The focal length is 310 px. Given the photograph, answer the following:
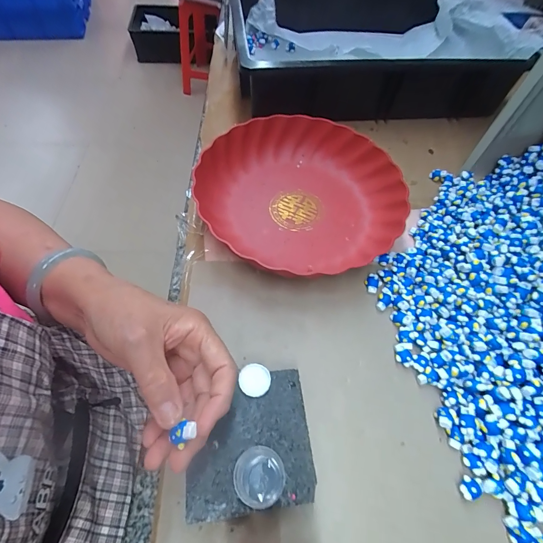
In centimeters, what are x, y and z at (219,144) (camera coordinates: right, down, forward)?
(-6.8, -16.5, 40.1)

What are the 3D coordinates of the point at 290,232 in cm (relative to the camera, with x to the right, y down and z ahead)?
(2.4, -4.8, 38.1)

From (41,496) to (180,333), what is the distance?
0.448ft

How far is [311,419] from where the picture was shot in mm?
274

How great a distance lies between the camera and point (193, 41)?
73.01 inches

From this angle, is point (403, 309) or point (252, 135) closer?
point (403, 309)

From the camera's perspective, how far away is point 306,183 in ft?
1.454

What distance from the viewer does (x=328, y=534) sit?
23.4cm

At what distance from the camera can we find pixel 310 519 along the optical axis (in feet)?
0.777

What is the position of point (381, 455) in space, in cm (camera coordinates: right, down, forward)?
(9.4, 15.8, 26.5)

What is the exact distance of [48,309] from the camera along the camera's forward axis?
251 mm

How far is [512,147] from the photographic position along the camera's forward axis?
38.9cm

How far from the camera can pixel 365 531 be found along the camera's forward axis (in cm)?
23.8

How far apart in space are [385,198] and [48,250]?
0.368 meters

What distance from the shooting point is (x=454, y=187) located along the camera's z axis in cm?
42.3

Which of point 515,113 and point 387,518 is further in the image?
point 515,113

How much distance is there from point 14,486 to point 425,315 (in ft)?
1.124

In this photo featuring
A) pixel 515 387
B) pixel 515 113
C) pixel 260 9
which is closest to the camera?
pixel 515 387

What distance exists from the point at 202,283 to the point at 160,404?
16.8 centimetres

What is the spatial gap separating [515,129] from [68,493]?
0.587 metres

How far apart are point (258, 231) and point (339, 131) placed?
0.614 ft

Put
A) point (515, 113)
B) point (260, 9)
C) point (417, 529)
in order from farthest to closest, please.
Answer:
point (260, 9) → point (515, 113) → point (417, 529)

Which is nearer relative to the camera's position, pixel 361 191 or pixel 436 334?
pixel 436 334
